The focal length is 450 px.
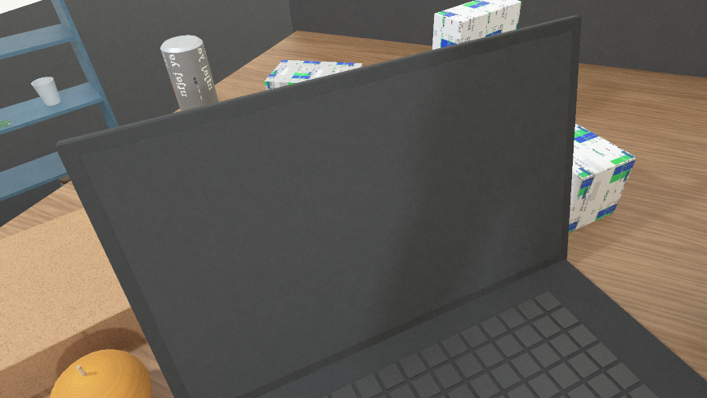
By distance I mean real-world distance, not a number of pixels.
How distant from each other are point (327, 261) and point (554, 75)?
0.717 feet

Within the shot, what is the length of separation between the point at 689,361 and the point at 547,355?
11.2 centimetres

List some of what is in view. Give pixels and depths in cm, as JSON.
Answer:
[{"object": "can", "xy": [189, 71], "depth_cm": 57.8}]

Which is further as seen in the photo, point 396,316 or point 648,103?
point 648,103

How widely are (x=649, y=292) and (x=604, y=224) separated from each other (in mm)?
89

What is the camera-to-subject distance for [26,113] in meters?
1.524

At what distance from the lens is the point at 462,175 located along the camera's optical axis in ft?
1.108

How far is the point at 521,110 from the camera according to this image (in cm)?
33.9

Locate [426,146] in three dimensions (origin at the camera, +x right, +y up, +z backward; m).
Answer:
(0.051, 0.037, -0.316)

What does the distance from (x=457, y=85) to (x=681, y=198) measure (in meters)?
0.354

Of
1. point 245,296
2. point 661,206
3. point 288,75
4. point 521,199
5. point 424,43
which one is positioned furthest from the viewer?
point 424,43

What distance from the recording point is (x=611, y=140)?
59.2cm

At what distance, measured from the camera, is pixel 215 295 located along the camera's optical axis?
292 mm

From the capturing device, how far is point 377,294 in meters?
0.346

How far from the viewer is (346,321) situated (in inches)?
13.49

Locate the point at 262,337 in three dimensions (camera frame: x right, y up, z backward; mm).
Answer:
(-64, -97, -317)

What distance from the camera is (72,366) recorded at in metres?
0.313
